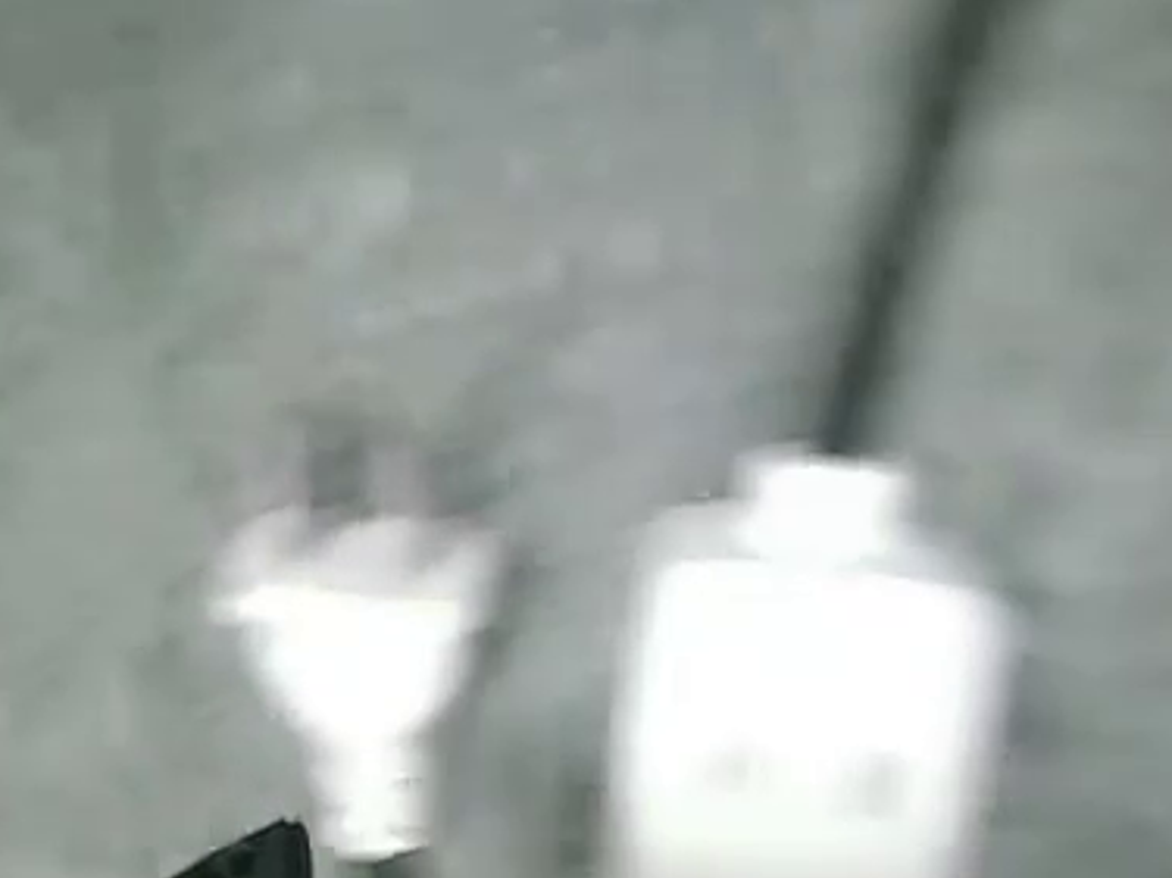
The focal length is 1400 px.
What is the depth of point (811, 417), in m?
0.126
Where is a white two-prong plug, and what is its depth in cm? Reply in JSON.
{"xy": [354, 638], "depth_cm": 14.5}
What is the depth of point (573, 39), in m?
0.113
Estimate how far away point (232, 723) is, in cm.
15.6
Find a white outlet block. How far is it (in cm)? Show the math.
Position in the image: (807, 751)
Opposite edges: (614, 718), (991, 771)
Size in the image = √((991 - 614)² + (771 - 718)²) = 381 px
Real size ≈ 3.8 cm
Depth = focal length × real size / size in the image = 1400 × 3.8 / 381 = 14.0 cm
